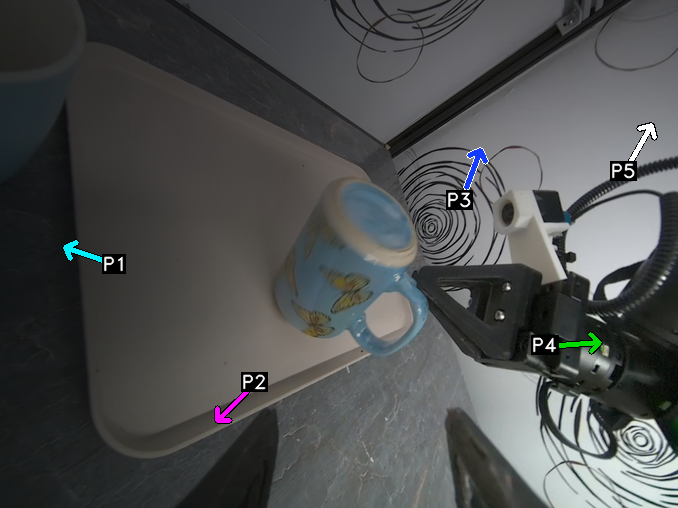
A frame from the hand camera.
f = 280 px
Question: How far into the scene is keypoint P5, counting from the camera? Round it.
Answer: 43 cm.

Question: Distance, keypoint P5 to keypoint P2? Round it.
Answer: 71 cm.

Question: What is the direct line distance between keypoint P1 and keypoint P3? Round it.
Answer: 66 cm.

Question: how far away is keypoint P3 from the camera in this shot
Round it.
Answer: 60 cm.

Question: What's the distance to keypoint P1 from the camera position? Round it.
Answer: 18 cm.

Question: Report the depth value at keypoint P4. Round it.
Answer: 19 cm.

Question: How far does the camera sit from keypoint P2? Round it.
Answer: 19 cm.

